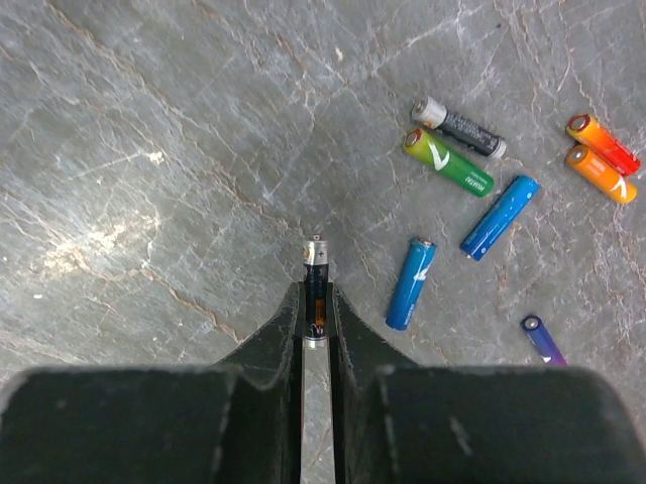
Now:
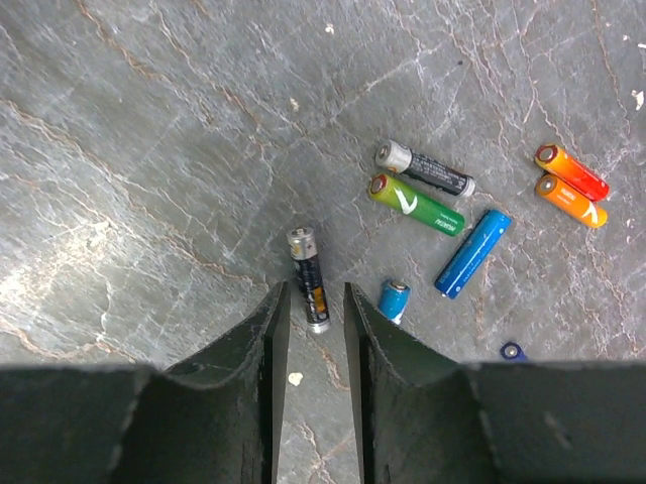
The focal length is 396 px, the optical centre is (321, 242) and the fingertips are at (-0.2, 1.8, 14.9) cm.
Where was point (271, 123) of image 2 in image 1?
[316, 71]
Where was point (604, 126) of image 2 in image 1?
[638, 101]
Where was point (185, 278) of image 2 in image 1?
[226, 215]
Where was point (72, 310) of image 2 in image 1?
[122, 235]
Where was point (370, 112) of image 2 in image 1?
[410, 68]
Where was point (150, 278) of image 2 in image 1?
[195, 212]
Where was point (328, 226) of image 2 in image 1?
[362, 177]
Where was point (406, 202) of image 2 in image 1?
[438, 156]
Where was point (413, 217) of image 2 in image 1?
[444, 174]
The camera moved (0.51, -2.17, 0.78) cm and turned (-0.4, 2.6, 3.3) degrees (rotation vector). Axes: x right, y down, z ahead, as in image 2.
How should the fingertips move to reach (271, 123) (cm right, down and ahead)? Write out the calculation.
In image 1: (316, 71)
Lens distortion: small
Corrected for the turn = (316, 71) rotated by (0.4, -2.6, -3.3) degrees = (288, 68)
Parallax in y = 68 - 123 = -55 px
Pixels from centre = 68 - 242 = -174 px
Depth = (focal length × move down - pixels from centre × move ahead) / parallax = (396 × (-2.17) - (-174) × 0.78) / (-55) = (-859.32 - (-135.72)) / (-55) = -723.6 / (-55) = 13.2 cm
Right of the camera = (x - centre x) × depth / focal length = (271 - 321) × 13.2 / 396 = -1.7 cm
Down from the camera = (y - centre y) × depth / focal length = (123 - 242) × 13.2 / 396 = -4.0 cm
From the fingertips = (right, down, depth) - fingertips = (-1.7, -4.0, 13.2) - (-0.2, 1.8, 14.9) = (-1.5, -5.8, -1.7) cm
Is that point where the fingertips would close? no
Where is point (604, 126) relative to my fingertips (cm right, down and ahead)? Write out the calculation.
In image 1: (638, 101)
Lens distortion: small
Corrected for the turn = (638, 101) rotated by (0.4, -2.6, -3.3) degrees = (602, 86)
Parallax in y = 86 - 126 = -40 px
Pixels from centre = 86 - 242 = -156 px
Depth = (focal length × move down - pixels from centre × move ahead) / parallax = (396 × (-2.17) - (-156) × 0.78) / (-40) = (-859.32 - (-121.68)) / (-40) = -737.64 / (-40) = 18.4 cm
Right of the camera ≈ 13.3 cm
Down from the camera ≈ -5.5 cm
From the fingertips = (right, down, depth) - fingertips = (13.3, -5.5, 18.4) - (-0.2, 1.8, 14.9) = (13.5, -7.3, 3.5) cm
Is that point where the fingertips would close? no
